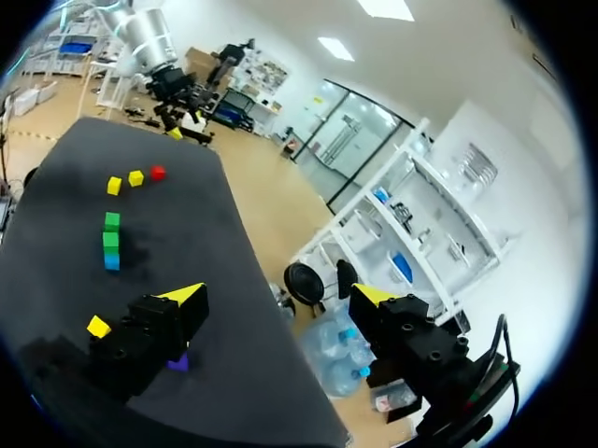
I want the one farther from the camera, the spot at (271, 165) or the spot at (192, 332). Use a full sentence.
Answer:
In this photo, of the spot at (271, 165) and the spot at (192, 332), the more distant one is the spot at (271, 165).
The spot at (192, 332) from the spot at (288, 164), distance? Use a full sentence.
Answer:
The vector from the spot at (192, 332) to the spot at (288, 164) has a length of 428 centimeters.
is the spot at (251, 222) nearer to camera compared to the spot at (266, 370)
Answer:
no
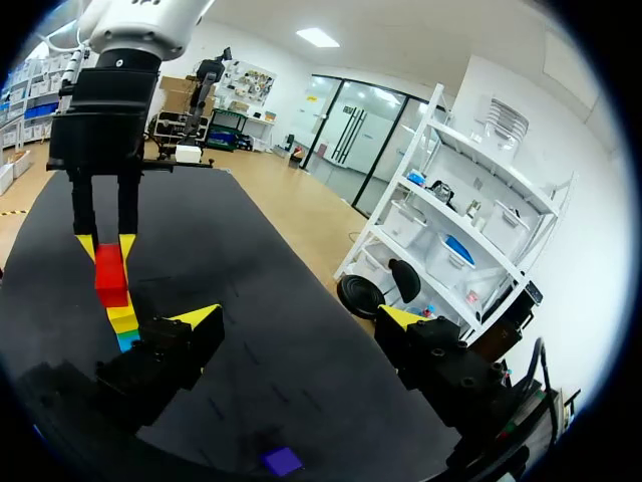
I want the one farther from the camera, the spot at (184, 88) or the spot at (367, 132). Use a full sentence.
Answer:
In this photo, of the spot at (184, 88) and the spot at (367, 132), the more distant one is the spot at (367, 132).
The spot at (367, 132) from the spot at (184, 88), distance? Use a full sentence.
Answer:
The vector from the spot at (367, 132) to the spot at (184, 88) has a length of 328 centimeters.
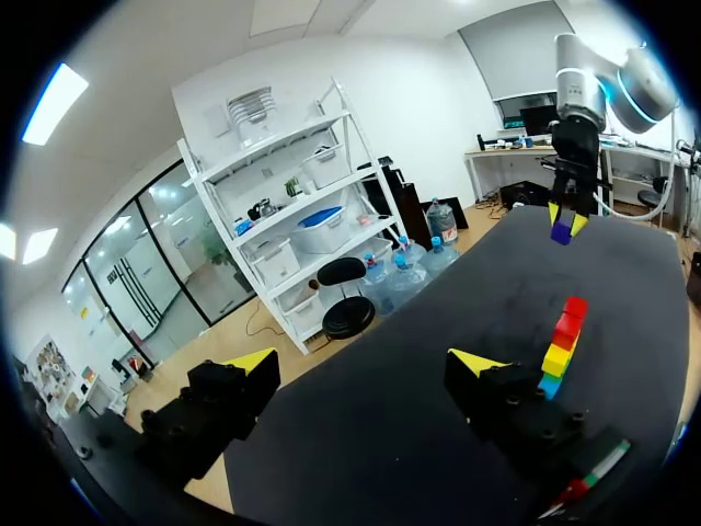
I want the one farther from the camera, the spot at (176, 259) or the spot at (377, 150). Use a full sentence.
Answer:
In this photo, of the spot at (176, 259) and the spot at (377, 150), the more distant one is the spot at (176, 259).
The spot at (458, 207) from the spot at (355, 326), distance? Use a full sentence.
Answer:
The vector from the spot at (458, 207) to the spot at (355, 326) has a length of 164 centimeters.
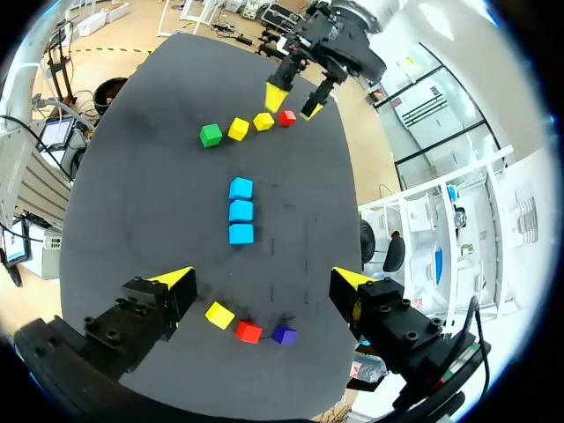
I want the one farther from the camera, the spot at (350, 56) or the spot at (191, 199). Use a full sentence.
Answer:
In this photo, of the spot at (350, 56) and the spot at (191, 199), the more distant one is the spot at (191, 199).
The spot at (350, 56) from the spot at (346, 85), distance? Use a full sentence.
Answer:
The vector from the spot at (350, 56) to the spot at (346, 85) has a length of 387 centimeters.
